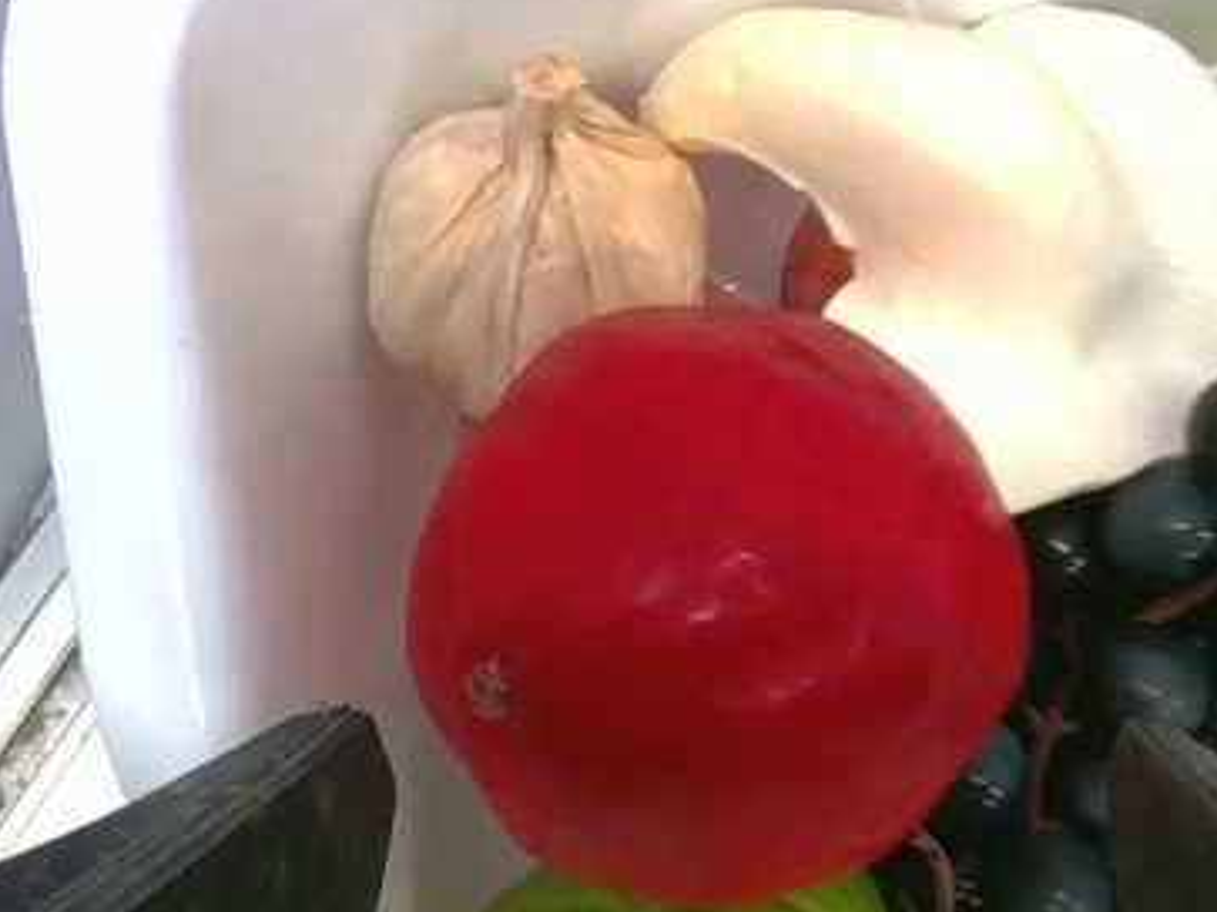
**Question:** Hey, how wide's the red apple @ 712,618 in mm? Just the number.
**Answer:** 66

